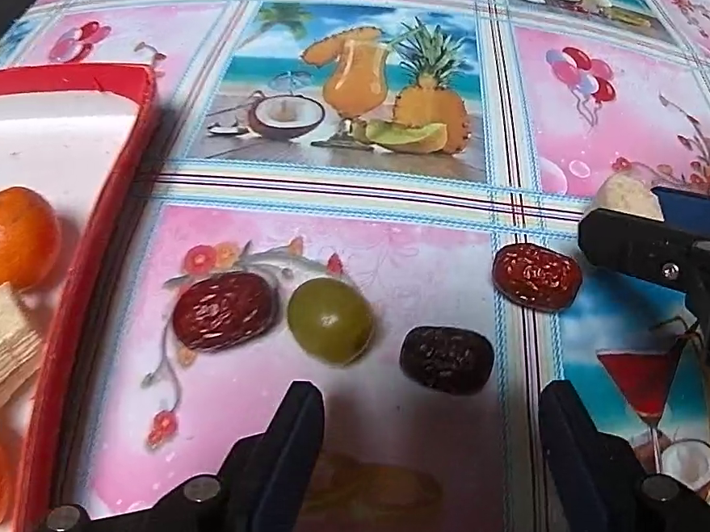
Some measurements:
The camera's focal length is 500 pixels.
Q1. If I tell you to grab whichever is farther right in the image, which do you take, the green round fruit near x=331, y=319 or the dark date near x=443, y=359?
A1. the dark date

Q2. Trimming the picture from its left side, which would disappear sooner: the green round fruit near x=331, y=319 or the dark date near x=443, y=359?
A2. the green round fruit

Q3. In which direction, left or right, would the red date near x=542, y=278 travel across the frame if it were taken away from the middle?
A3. right

